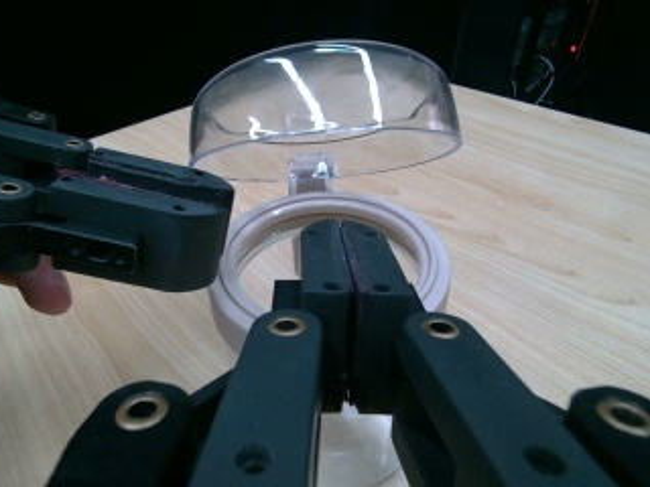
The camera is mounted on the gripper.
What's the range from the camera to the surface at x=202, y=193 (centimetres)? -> About 11.8 centimetres.
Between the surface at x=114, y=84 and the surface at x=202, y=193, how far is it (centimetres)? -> About 86.0 centimetres.
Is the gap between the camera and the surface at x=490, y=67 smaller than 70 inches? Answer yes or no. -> Yes.
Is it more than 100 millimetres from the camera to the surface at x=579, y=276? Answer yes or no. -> Yes.
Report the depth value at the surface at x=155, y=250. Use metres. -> About 0.101 metres.
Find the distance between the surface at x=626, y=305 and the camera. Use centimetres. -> About 25.1 centimetres.
